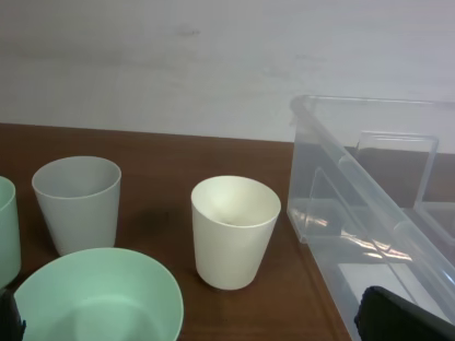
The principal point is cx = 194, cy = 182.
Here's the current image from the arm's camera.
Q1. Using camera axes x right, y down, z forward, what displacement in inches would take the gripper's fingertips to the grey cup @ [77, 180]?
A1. (-4.6, -1.4, 10.3)

